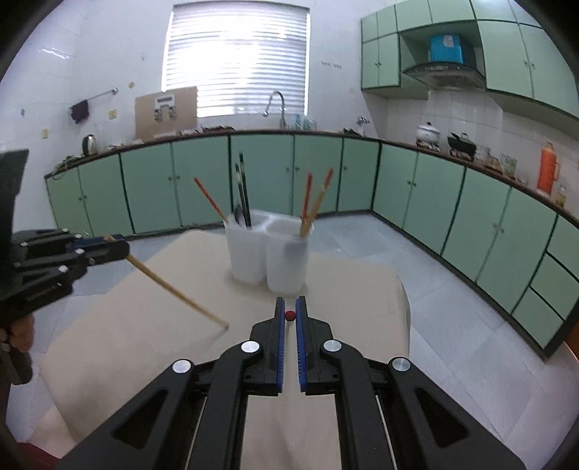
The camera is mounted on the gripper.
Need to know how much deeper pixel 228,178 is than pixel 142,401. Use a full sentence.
From the camera, pixel 228,178 is more distant than pixel 142,401 by 1.55 m.

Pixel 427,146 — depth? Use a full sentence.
The distance from the camera to pixel 427,146 is 1.54 m.

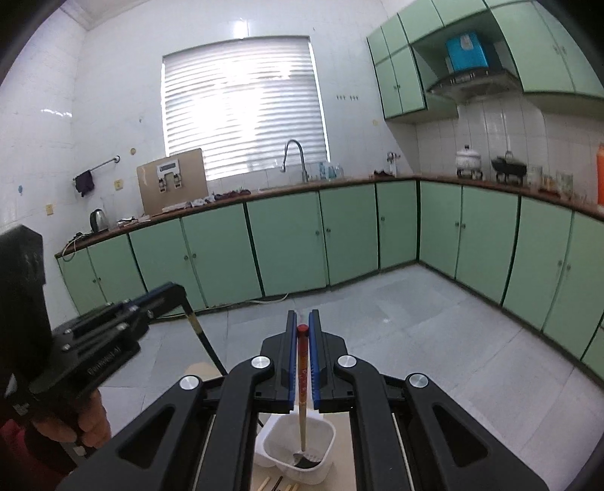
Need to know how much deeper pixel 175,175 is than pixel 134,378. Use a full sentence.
From the camera, pixel 175,175 is more distant than pixel 134,378 by 0.47 m.

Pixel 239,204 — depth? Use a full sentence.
The distance from the camera to pixel 239,204 is 1.41 m.

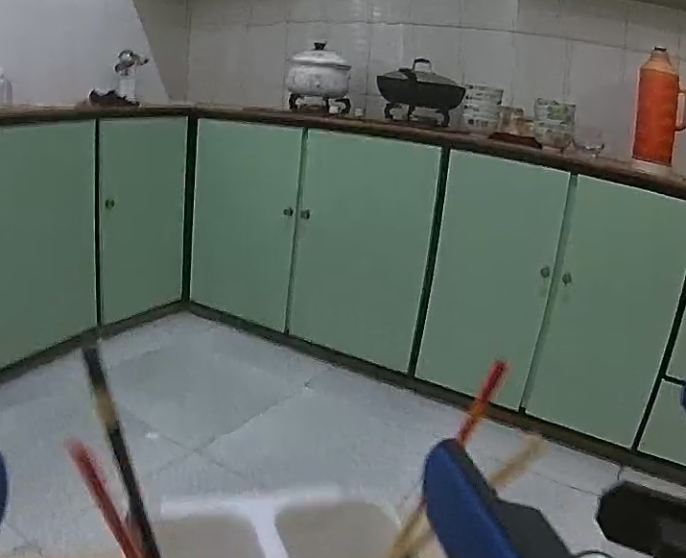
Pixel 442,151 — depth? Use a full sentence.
The distance from the camera to pixel 442,151 is 1.62 m.

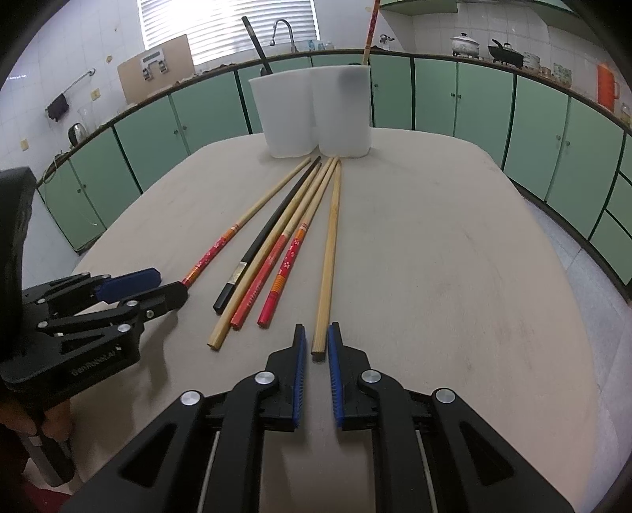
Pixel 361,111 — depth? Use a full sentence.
The distance from the camera to pixel 361,111 is 0.24 m.

